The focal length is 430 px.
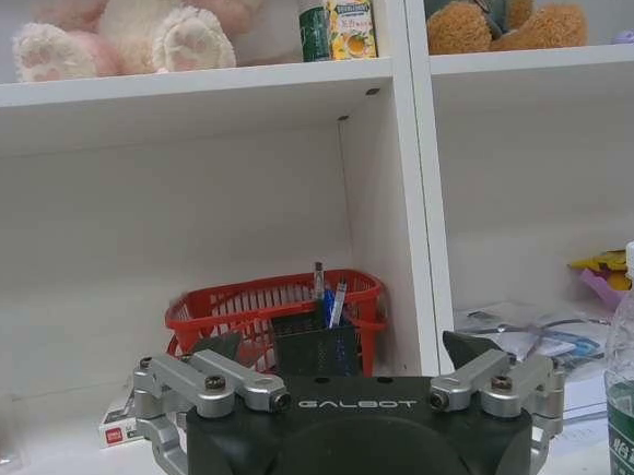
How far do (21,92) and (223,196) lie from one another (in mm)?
288

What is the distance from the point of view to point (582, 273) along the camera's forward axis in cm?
68.5

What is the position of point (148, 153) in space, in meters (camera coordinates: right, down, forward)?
(-0.230, -0.115, 0.586)

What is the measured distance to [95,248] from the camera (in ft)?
1.919

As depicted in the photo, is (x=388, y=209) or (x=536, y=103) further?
(x=536, y=103)

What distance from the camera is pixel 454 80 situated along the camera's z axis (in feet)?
1.417

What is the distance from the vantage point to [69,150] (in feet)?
1.829

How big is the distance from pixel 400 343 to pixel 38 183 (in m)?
0.508

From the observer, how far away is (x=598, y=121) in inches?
27.23

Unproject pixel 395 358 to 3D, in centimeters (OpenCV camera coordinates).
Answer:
(9.3, 14.3, 50.1)

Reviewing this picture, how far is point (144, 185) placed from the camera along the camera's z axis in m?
0.588

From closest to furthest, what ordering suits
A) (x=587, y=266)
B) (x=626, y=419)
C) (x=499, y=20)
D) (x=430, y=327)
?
1. (x=626, y=419)
2. (x=430, y=327)
3. (x=499, y=20)
4. (x=587, y=266)

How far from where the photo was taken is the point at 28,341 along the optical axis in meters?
0.580

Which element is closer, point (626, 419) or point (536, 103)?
point (626, 419)

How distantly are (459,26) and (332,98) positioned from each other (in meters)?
0.142

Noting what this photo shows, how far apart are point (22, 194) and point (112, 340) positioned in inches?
8.95

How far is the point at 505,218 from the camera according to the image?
681mm
